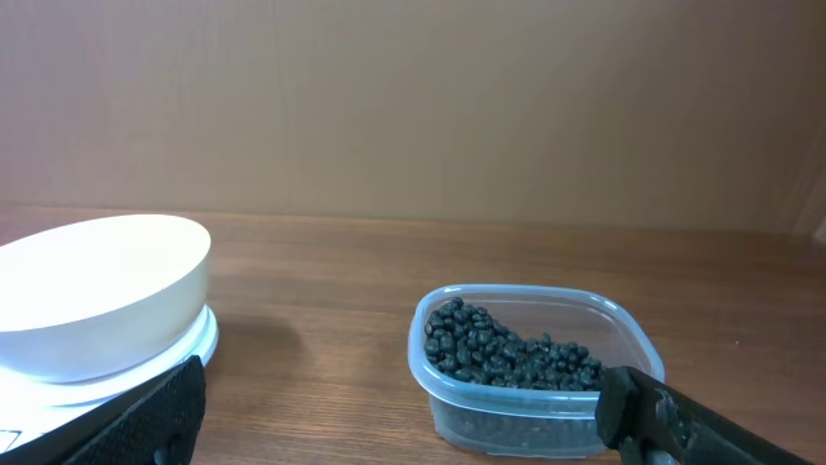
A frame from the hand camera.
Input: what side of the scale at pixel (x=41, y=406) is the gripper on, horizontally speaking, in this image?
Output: right
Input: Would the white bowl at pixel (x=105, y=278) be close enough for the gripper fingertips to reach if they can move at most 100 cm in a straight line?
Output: yes
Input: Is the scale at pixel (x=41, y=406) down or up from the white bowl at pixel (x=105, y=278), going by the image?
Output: down
